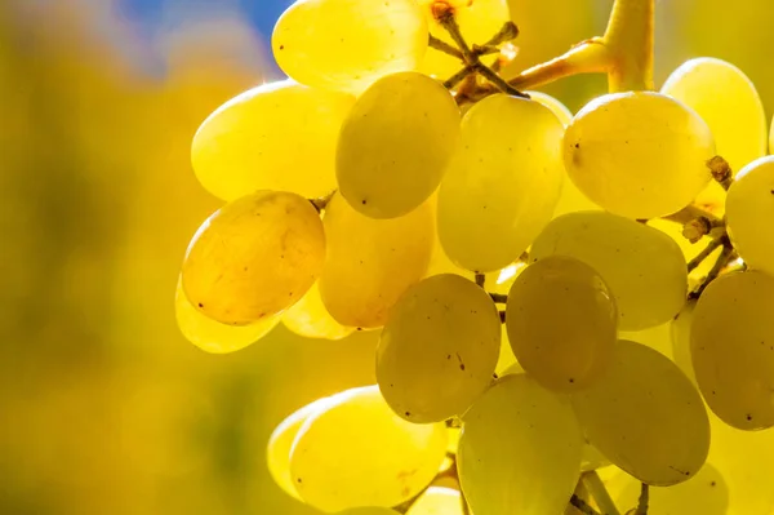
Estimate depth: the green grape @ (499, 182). 0.150 meters
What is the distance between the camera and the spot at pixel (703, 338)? 0.148 meters
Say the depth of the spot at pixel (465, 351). 0.147 meters
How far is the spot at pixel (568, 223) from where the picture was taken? 0.157 meters
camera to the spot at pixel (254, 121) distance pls 0.168 meters
